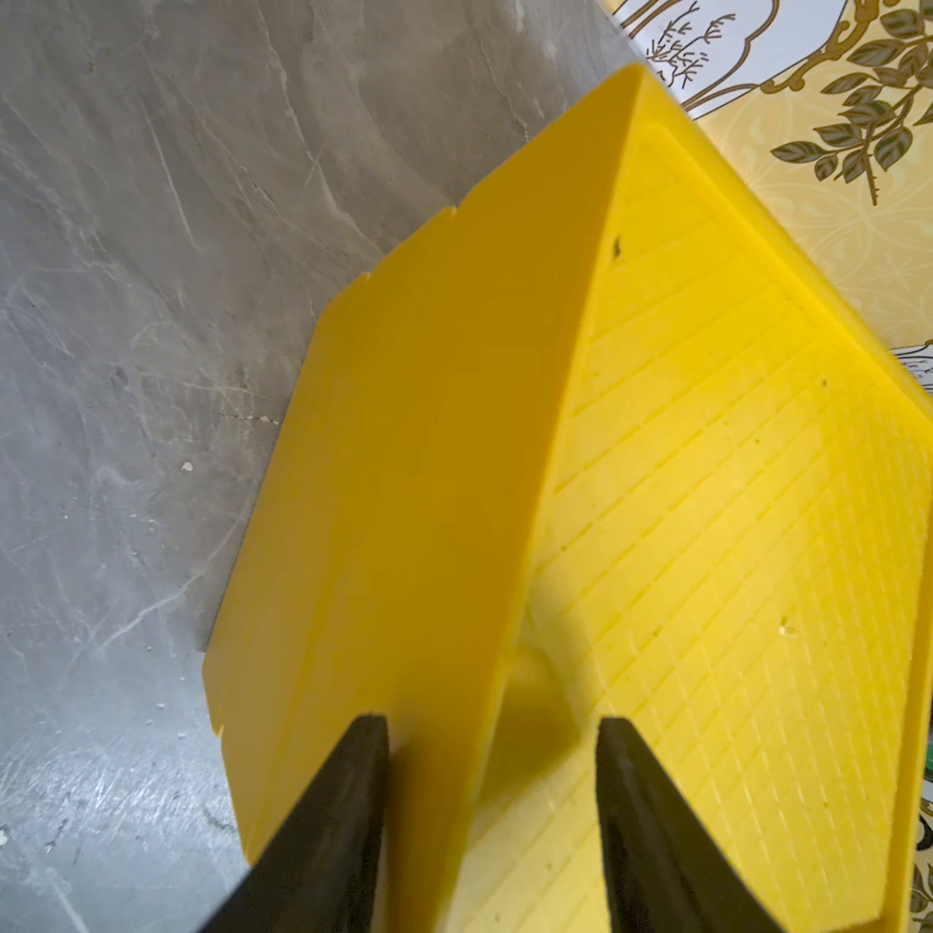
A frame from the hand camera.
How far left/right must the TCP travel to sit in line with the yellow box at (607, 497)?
right 2.5 cm

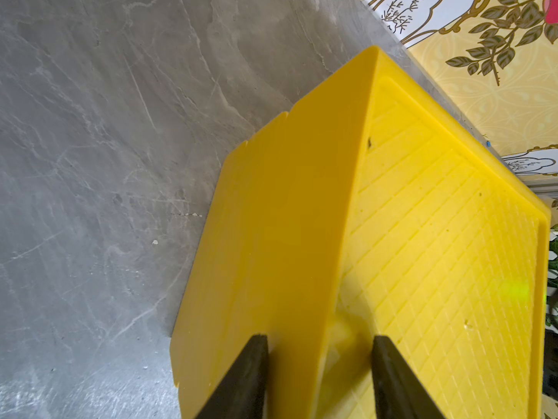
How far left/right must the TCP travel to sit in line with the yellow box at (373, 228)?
right 2.2 cm

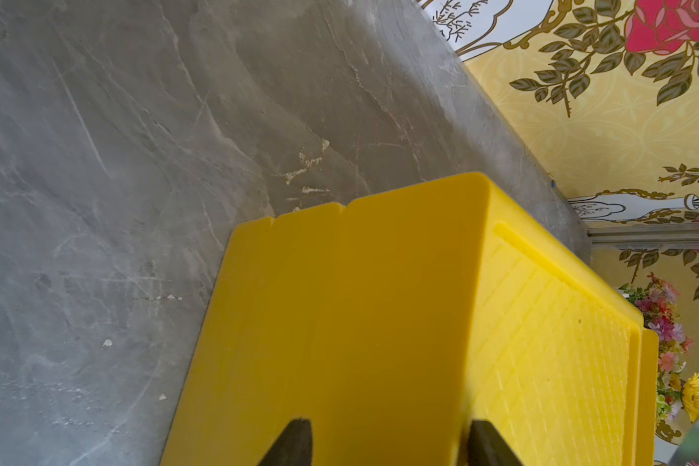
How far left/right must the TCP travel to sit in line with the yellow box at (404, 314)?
right 0.6 cm

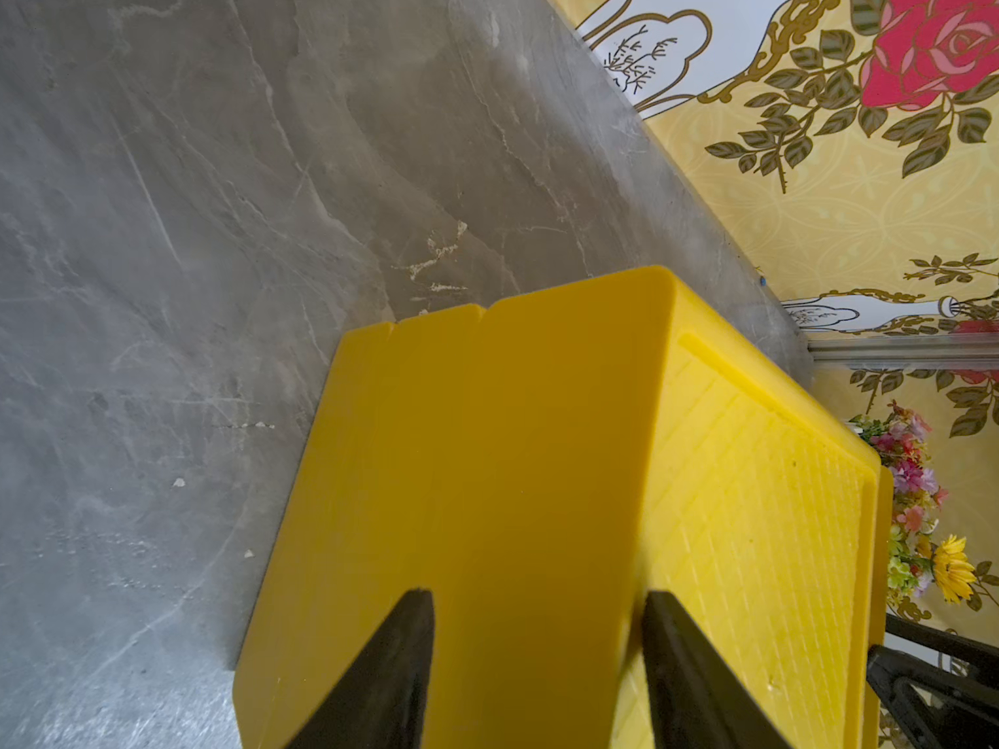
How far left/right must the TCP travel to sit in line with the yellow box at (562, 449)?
right 0.8 cm

